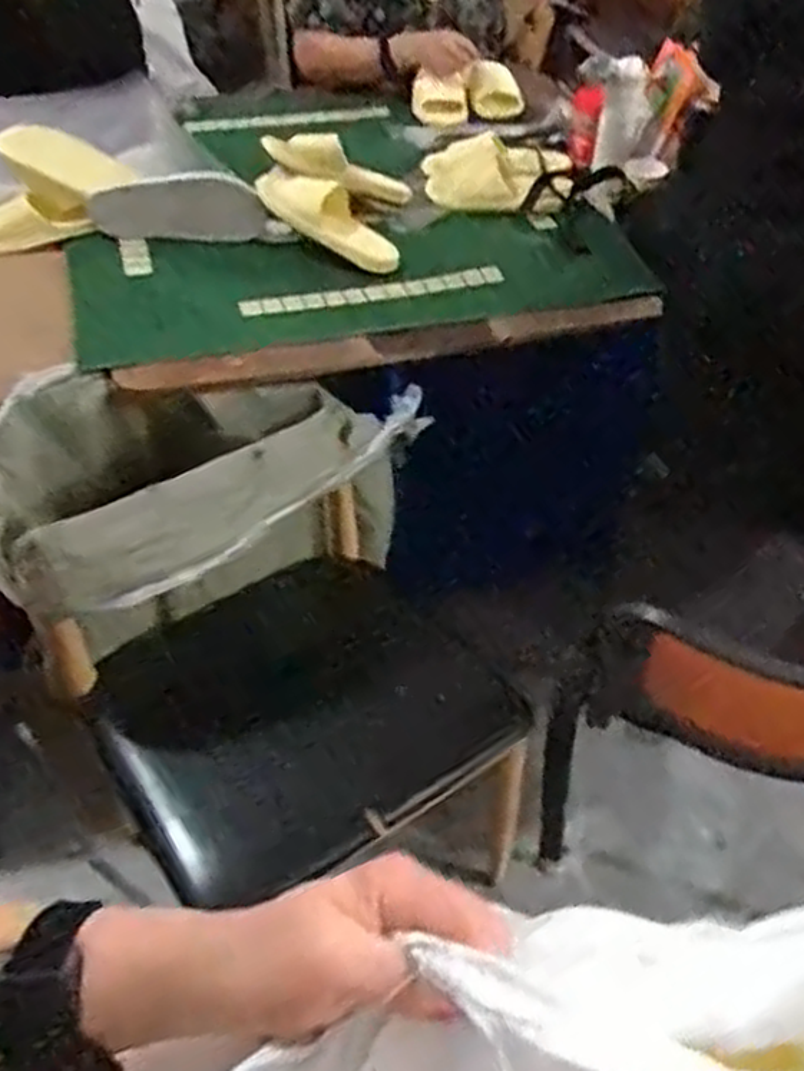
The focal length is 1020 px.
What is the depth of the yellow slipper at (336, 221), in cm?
170.3
